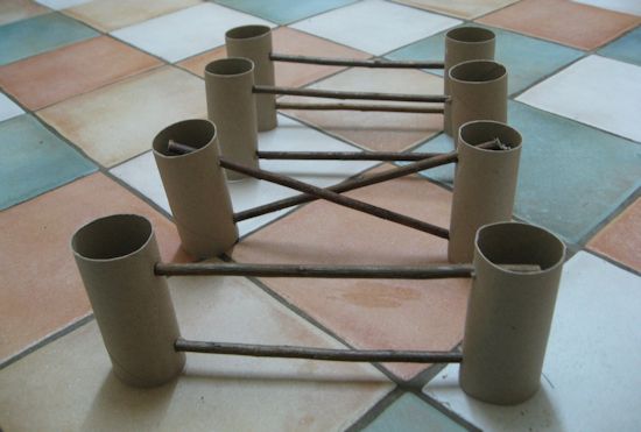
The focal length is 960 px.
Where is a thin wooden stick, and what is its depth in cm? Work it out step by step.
Pixel: (316, 352)
Edge pixels: (174, 347), (460, 359)
Size in the image = √((460 - 174)² + (359 - 347)²) = 286 px
Actual size ≈ 17.4 cm
Distance from the camera = focal length · actual size / size in the image = 960 · 17.4 / 286 = 58.4 cm
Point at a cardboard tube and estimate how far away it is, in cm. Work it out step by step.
Pixel: (511, 311)
Edge pixels: (494, 402), (525, 225)
Size in the image = √((525 - 494)² + (402 - 225)²) = 180 px
Actual size ≈ 10.2 cm
Distance from the camera = focal length · actual size / size in the image = 960 · 10.2 / 180 = 54.4 cm
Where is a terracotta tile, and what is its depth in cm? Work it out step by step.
Pixel: (368, 247)
Edge pixels: (268, 226), (464, 312)
Size in the image = √((464 - 268)² + (312 - 226)²) = 214 px
Actual size ≈ 15.2 cm
Distance from the camera = focal length · actual size / size in the image = 960 · 15.2 / 214 = 68.2 cm
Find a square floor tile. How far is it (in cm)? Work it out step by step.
Pixel: (260, 189)
Edge pixels: (115, 175), (374, 163)
Size in the image = √((374 - 115)² + (175 - 163)²) = 259 px
Actual size ≈ 21.6 cm
Distance from the camera = focal length · actual size / size in the image = 960 · 21.6 / 259 = 80.1 cm
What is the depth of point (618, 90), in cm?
89.7
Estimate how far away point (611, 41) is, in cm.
101.4
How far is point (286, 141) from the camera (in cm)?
84.7
